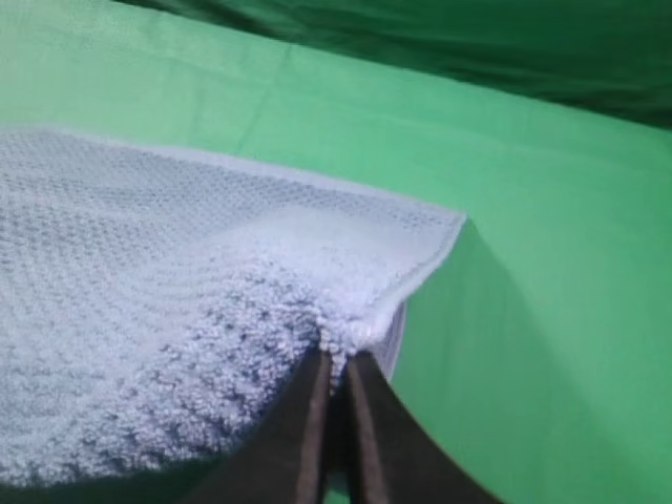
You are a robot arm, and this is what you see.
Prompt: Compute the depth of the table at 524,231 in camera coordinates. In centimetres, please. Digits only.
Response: 41.3

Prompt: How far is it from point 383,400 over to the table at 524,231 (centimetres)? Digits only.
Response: 35.1

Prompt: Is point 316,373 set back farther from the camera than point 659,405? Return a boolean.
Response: false

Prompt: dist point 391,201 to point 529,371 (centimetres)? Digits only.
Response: 16.5

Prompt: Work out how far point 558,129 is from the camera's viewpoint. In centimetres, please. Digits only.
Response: 44.8

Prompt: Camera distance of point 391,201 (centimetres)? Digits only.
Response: 42.8

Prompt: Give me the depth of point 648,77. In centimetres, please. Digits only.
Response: 43.9

